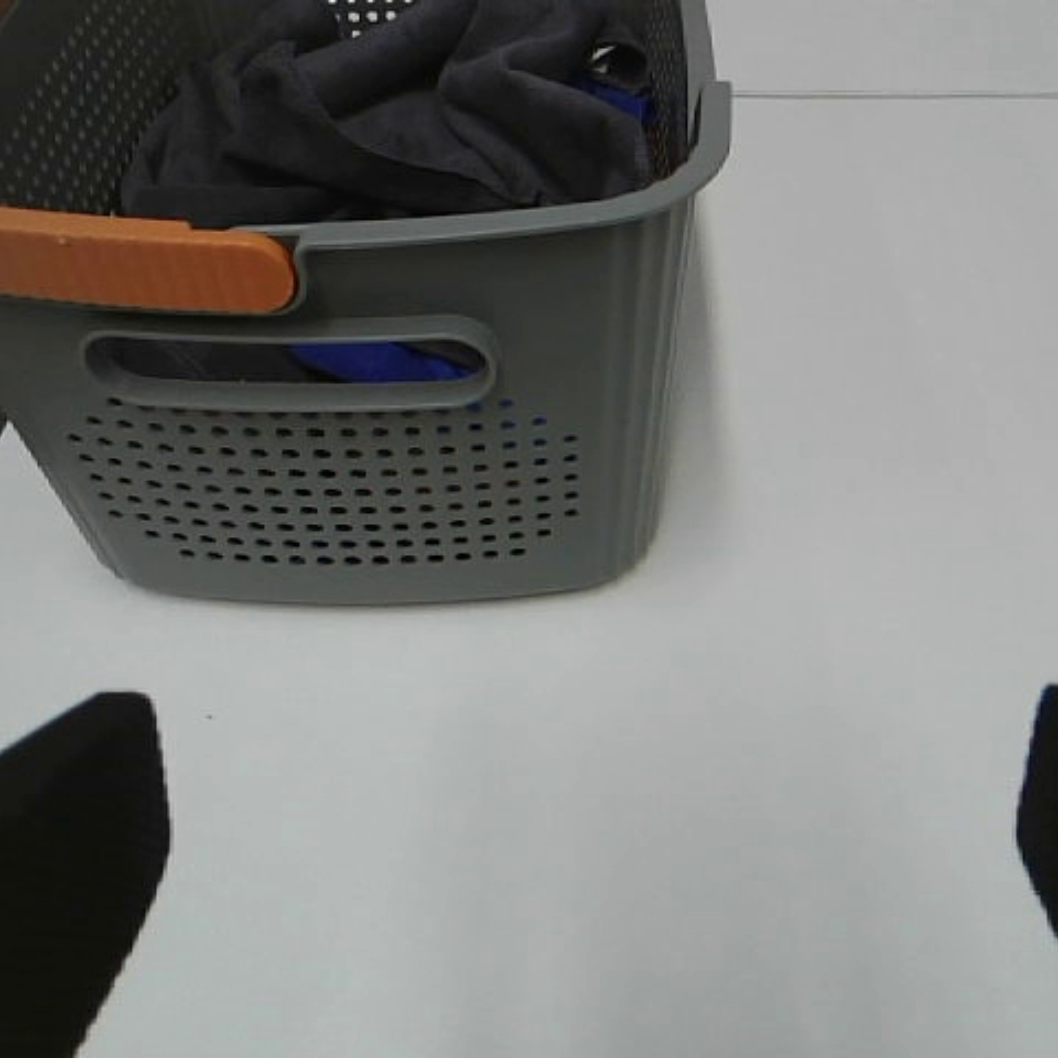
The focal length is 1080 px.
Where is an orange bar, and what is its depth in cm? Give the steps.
Pixel: (95, 254)
Edges: (88, 303), (96, 215)
Size in the image = √((96 - 88)² + (303 - 215)²) = 88 px
True size ≈ 2.5 cm
Depth = focal length × true size / size in the image = 1080 × 2.5 / 88 = 30.7 cm
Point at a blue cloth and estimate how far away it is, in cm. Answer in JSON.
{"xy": [369, 360], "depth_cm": 44.3}
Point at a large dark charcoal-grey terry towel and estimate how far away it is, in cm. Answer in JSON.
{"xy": [391, 100], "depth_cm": 53.4}
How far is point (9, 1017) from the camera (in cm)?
9.1
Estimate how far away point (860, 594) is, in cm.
44.4
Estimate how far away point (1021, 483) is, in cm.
48.4
